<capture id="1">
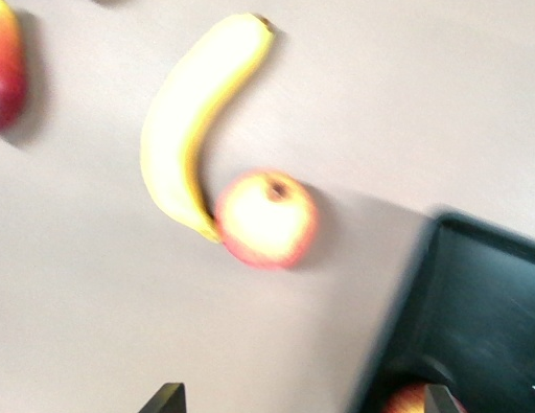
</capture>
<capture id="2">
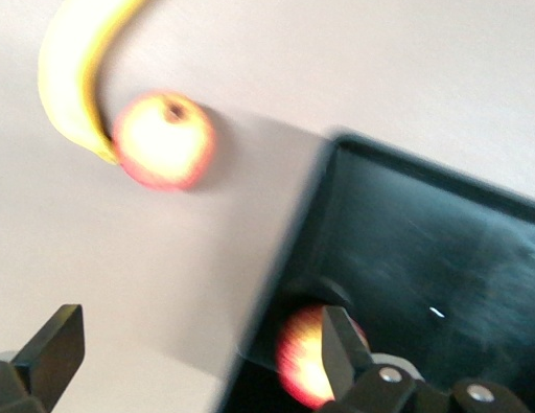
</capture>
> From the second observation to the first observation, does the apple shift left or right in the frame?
Right
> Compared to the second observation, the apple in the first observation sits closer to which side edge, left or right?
Right
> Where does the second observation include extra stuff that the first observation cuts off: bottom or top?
Bottom
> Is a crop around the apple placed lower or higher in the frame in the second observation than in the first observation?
Higher
